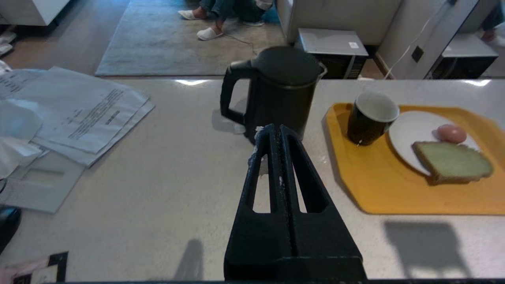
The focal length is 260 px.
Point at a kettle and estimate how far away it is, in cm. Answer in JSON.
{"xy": [285, 71], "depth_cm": 44.4}
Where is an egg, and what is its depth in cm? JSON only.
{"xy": [451, 132], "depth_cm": 58.2}
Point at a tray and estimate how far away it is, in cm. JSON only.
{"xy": [389, 188], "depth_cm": 52.4}
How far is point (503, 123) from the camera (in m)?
0.676
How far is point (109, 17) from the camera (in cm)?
241.2
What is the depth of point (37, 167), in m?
0.494
